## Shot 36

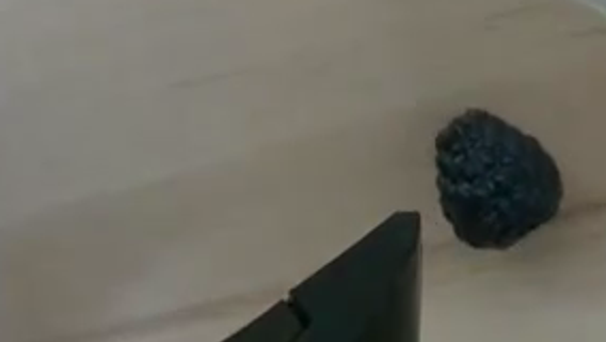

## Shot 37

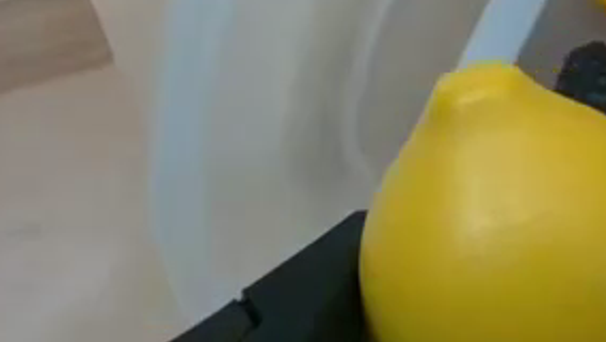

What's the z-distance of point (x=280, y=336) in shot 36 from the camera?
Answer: 3 in
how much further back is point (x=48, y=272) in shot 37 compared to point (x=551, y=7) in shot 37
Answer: 2 in
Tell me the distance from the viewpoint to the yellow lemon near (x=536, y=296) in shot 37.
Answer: 3 in
